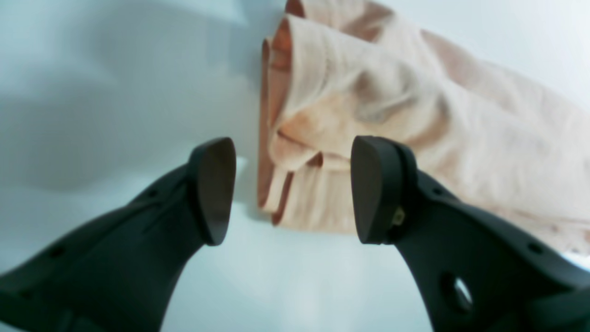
Prompt: Please compare the spot at pixel 374,232 and the spot at pixel 334,252 and say which is nearer to the camera.
Response: Should be the spot at pixel 374,232.

Prompt: The spot at pixel 271,245 or the spot at pixel 162,123: which one is farther away from the camera?
Response: It's the spot at pixel 271,245.

Prompt: Less than 10 centimetres from the camera: is that where the spot at pixel 203,89 is? Answer yes or no.
Response: no

Prompt: how far away is the spot at pixel 374,232 from the spot at pixel 203,89
Give it in cm.
Response: They're about 13.6 centimetres apart.

Prompt: distance from camera to the spot at pixel 246,73 (cm)?
Response: It's roughly 16.9 centimetres from the lens.

Prompt: Is the spot at pixel 19,210 at less than 7.6 centimetres from the camera? Answer yes or no.
Response: no

